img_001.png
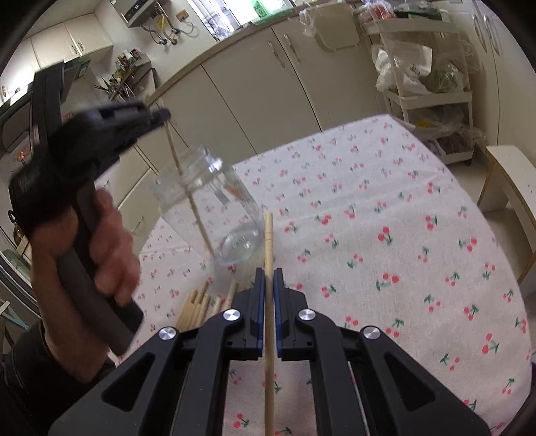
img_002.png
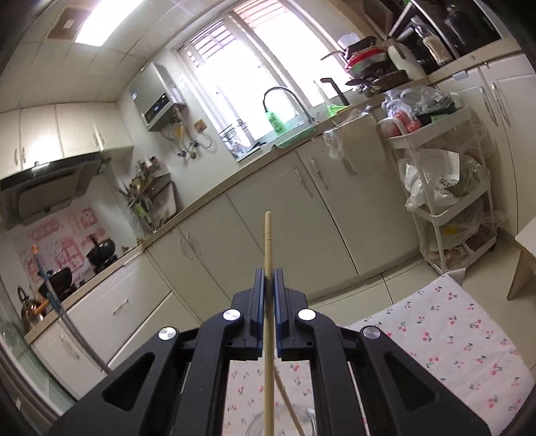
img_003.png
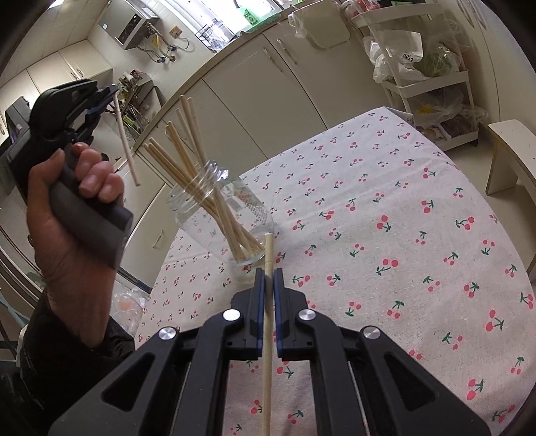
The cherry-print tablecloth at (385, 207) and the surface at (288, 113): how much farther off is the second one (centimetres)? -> Approximately 71.2 centimetres.
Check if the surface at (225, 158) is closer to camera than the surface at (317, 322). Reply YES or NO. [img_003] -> NO.
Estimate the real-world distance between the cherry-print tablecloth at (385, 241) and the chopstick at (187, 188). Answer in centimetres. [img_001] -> Approximately 17.0 centimetres.
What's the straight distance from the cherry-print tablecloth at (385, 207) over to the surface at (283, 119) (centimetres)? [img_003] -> Approximately 89.7 centimetres.
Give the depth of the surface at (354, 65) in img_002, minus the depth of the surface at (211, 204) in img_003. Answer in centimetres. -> 60.9 centimetres.
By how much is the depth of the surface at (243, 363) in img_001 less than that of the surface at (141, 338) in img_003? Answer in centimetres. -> 12.8 centimetres.
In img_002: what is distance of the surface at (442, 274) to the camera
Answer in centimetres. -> Approximately 60.3 centimetres.
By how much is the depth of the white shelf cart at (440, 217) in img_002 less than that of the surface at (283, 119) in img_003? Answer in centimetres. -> 41.0 centimetres.
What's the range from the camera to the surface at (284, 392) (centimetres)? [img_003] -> Approximately 11.9 centimetres.
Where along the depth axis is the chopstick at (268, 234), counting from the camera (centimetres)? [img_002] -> Approximately 15.9 centimetres.
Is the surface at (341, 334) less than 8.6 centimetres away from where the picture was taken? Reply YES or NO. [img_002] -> YES.
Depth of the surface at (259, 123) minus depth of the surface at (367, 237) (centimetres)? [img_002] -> Approximately 55.1 centimetres.
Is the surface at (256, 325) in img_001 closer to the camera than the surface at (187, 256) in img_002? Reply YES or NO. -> YES.
